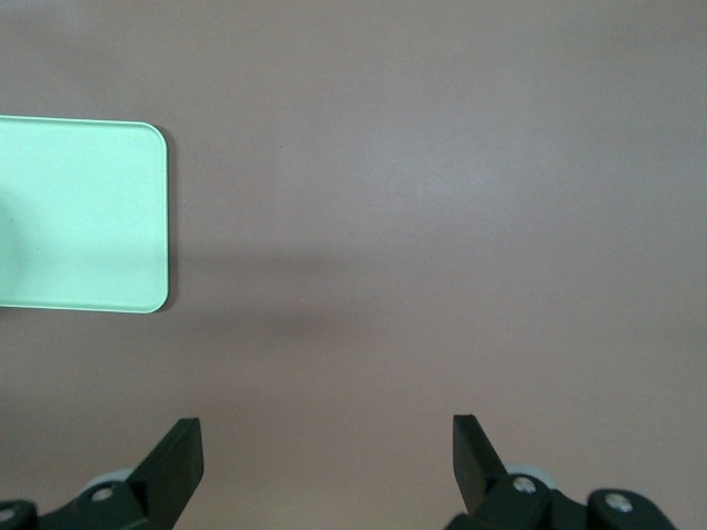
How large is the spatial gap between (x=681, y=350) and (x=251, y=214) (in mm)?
649

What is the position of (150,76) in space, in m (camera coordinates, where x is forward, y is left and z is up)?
(0.573, 0.278, 0.257)

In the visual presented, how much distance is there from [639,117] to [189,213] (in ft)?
2.064

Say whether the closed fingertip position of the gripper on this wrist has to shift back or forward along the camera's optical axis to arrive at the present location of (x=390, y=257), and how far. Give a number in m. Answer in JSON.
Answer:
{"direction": "forward", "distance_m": 0.439}

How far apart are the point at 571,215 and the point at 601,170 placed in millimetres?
72

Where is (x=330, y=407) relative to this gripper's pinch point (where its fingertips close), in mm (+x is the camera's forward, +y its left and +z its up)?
(471, 27, -150)

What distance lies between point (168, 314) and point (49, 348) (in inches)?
7.51

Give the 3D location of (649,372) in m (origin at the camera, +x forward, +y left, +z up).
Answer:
(0.620, -0.429, -0.155)

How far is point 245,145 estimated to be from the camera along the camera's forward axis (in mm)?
584

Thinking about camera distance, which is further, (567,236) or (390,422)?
(390,422)

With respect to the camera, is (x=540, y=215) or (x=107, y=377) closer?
(x=540, y=215)

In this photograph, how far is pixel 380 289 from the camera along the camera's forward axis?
60.9 cm

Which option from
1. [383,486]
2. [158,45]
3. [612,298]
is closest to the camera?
[158,45]

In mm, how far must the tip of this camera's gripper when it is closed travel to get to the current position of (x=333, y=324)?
455

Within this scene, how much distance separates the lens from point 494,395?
629 millimetres

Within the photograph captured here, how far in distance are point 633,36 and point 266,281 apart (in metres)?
0.591

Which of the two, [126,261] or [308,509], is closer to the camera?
[126,261]

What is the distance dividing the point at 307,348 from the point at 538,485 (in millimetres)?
537

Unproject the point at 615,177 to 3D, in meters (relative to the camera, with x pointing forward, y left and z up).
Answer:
(0.582, -0.357, 0.123)

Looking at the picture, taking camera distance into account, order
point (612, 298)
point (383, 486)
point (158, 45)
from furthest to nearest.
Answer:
point (383, 486), point (612, 298), point (158, 45)

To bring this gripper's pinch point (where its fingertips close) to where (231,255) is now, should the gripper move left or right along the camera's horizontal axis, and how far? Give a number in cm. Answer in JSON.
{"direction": "left", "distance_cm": 16.6}

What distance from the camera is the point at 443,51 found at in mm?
563

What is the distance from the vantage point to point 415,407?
24.93 inches

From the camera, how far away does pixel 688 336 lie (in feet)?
2.008

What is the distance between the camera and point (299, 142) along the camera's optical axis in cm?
58.3

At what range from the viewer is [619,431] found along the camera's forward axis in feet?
2.079

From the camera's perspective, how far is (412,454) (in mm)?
643
